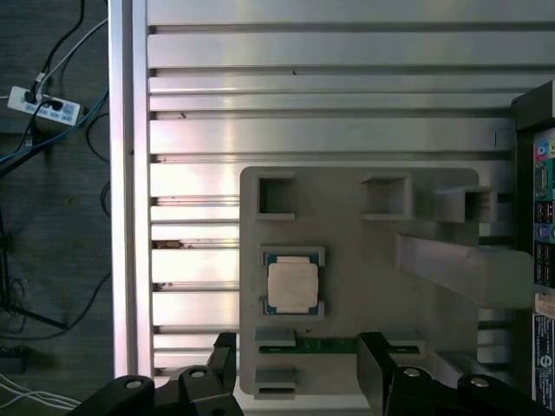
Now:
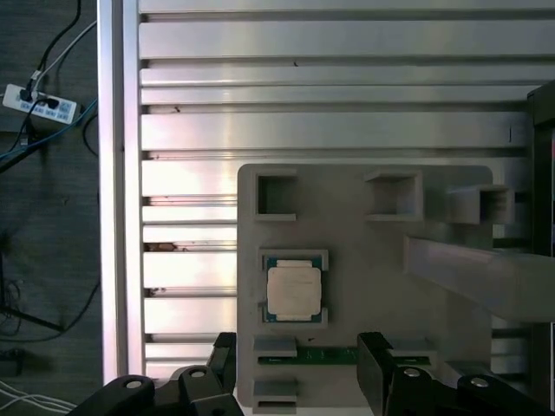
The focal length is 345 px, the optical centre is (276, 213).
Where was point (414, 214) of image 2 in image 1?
[403, 213]
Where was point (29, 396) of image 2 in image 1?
[33, 393]
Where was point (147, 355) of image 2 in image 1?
[156, 346]
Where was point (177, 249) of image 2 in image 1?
[183, 246]
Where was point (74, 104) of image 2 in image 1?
[77, 106]
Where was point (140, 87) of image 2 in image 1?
[148, 94]
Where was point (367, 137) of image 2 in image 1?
[361, 141]
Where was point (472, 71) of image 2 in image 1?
[459, 79]
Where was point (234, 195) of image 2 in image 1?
[237, 196]
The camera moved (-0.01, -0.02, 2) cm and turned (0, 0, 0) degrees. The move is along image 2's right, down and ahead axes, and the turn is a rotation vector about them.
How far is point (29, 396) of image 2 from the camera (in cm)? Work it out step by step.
Same point in image 1: (33, 393)
Lens distortion: small
With the camera's turn undone = (33, 393) rotated by (0, 0, 0) degrees = (33, 393)
Parallax in x = 33 - 29 = 4 px, too small to triangulate
Estimated depth ~ 114.8 cm
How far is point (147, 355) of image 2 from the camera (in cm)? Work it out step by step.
Same point in image 1: (156, 346)
Lens distortion: small
With the camera's turn undone = (156, 346) rotated by (0, 0, 0) degrees = (156, 346)
Parallax in x = 156 - 147 = 9 px, too small to triangulate
Estimated depth ~ 29.9 cm
